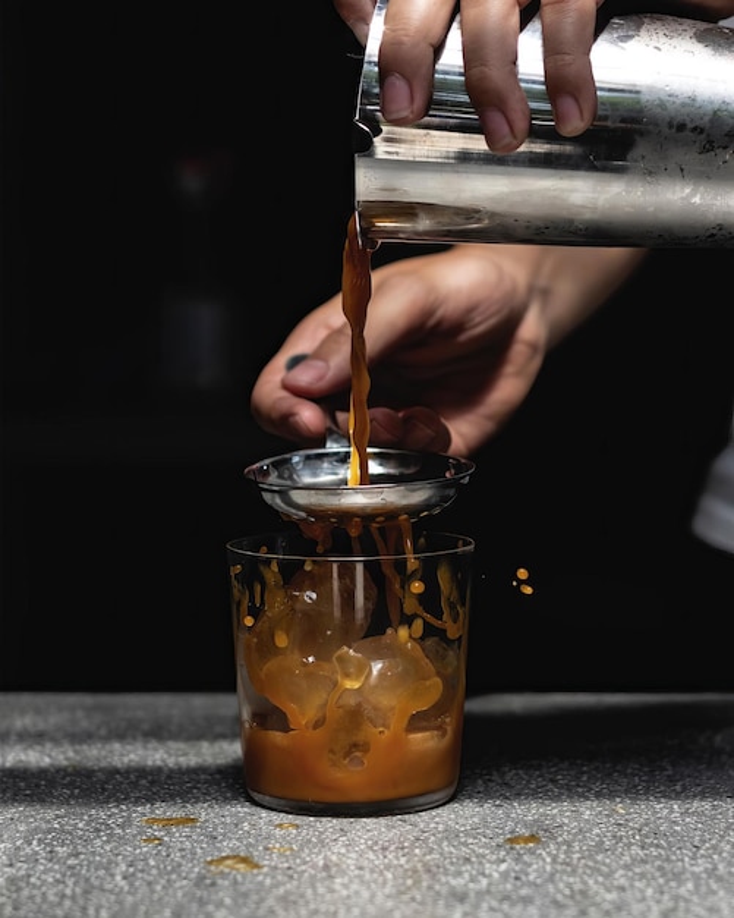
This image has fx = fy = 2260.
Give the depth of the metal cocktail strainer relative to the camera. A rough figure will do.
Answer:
approx. 77 cm
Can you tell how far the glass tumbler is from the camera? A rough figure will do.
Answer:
approx. 76 cm
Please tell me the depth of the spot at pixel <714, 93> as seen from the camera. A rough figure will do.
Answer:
approx. 75 cm
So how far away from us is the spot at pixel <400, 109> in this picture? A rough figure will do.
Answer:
approx. 73 cm
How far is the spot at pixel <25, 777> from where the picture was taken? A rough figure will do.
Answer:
approx. 82 cm
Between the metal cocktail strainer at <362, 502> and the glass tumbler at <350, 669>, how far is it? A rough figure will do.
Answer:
approx. 6 cm
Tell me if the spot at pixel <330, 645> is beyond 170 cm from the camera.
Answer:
no
